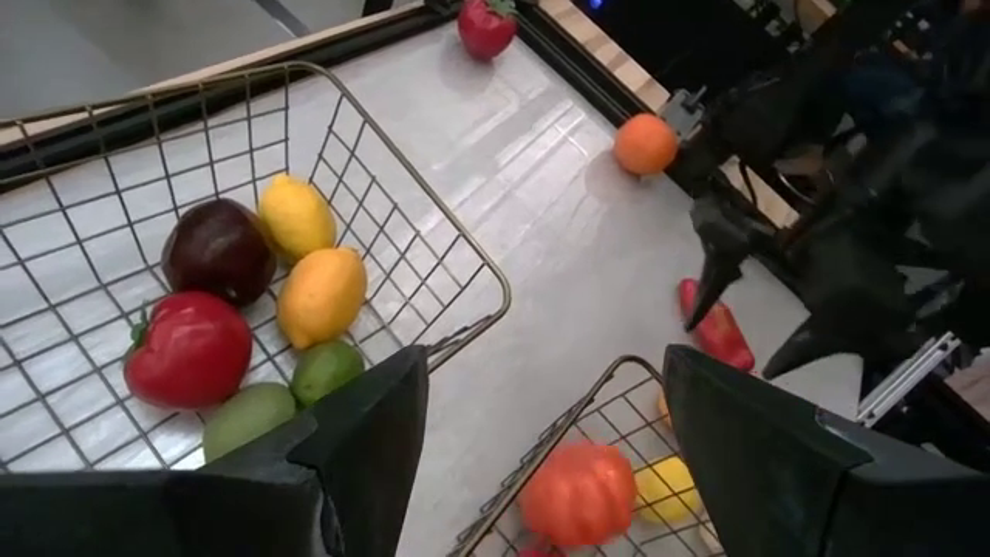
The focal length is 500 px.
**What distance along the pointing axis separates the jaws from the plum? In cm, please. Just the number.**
20.7

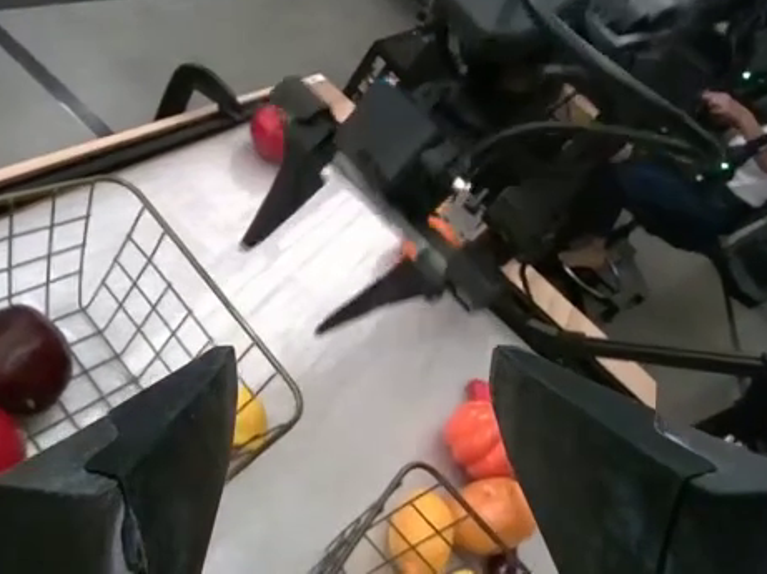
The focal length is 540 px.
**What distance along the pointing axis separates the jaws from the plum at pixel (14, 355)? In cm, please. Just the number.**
20.7

